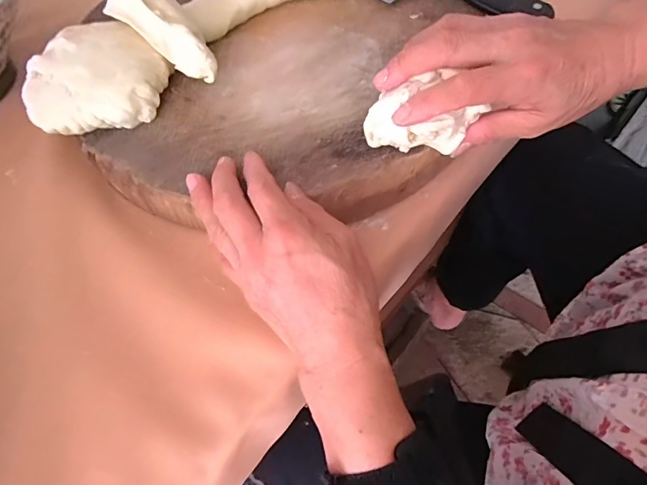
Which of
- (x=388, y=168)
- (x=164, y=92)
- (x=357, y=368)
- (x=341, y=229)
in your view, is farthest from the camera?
(x=164, y=92)

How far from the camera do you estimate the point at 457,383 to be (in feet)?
2.99

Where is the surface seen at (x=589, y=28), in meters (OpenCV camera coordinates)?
(0.160, -0.129, 0.245)

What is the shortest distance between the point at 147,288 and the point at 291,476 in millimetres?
195

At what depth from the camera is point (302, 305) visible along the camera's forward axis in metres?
0.23

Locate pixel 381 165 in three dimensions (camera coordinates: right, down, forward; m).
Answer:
(0.040, -0.052, 0.281)

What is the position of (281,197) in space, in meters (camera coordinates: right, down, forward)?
(-0.024, -0.026, 0.242)

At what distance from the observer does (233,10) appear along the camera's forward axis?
1.182 ft

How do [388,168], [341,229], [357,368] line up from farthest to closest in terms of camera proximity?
[388,168] > [341,229] > [357,368]

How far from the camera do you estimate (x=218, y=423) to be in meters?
0.25

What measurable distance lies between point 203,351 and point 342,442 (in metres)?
0.10

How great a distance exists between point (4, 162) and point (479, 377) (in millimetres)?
904

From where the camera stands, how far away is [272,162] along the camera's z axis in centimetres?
28.8

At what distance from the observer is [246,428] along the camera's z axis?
24.9cm

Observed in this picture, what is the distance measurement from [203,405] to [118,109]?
210mm

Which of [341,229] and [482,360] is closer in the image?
[341,229]

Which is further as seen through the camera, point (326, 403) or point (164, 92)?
point (164, 92)

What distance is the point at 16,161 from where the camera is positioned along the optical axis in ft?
1.17

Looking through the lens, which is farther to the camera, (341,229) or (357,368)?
(341,229)

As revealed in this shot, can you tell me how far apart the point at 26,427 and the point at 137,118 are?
212mm

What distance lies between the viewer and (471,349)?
94.6 centimetres

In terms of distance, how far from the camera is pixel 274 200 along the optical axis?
24.0 centimetres

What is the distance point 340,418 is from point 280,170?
162mm
